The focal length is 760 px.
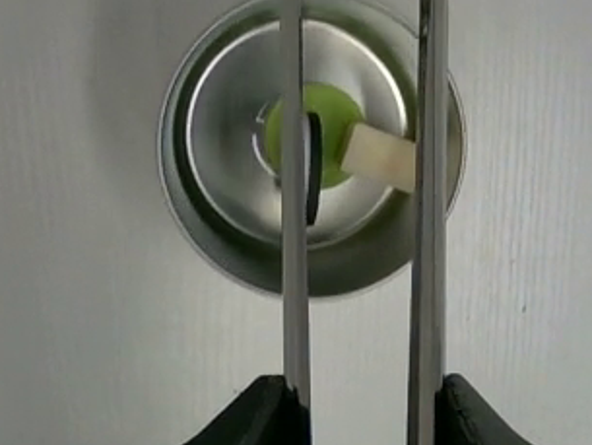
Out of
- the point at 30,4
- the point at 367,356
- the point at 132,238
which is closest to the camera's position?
the point at 30,4

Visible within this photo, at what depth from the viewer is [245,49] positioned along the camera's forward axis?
1.105 ft

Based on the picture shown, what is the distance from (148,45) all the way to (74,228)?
3.38 inches

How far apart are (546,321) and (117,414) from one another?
0.720 ft

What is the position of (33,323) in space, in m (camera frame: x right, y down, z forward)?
(-0.119, 0.047, 0.353)

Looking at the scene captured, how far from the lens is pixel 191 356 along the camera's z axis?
364 millimetres

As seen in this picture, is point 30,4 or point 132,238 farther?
point 132,238

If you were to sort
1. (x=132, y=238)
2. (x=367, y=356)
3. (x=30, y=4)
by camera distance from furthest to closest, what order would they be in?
(x=367, y=356) → (x=132, y=238) → (x=30, y=4)

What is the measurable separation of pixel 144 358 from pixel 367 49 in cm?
17.6

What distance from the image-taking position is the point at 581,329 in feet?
1.25

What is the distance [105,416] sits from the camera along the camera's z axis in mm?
366

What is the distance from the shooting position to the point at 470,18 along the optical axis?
1.134ft

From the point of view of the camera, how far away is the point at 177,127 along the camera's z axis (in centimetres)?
34.0

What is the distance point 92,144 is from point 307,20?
10.8 centimetres

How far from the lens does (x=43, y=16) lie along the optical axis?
329 millimetres

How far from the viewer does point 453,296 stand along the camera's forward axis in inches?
14.61

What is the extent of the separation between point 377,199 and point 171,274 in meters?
0.10

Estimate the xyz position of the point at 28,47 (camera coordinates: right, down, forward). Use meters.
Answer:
(-0.110, -0.071, 0.330)

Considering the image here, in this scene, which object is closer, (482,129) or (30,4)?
(30,4)

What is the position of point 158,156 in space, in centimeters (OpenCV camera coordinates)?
(-5.4, -2.6, 31.1)

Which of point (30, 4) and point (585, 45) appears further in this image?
point (585, 45)

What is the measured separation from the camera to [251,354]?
1.204 feet

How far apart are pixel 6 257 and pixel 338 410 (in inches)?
6.78
